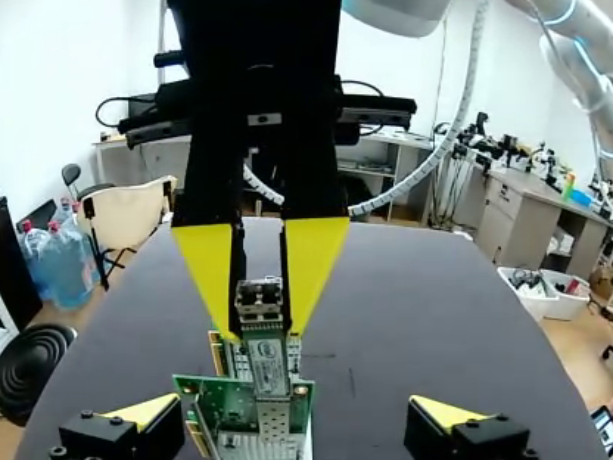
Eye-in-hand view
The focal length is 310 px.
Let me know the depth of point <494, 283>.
49.5 cm.
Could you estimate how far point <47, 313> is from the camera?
130.4 cm.
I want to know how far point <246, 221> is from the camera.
63.0 cm.
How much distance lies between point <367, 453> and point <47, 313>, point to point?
192.7 cm.
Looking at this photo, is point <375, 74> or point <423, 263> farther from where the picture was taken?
Point <375, 74>.
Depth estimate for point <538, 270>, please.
170.2 cm.
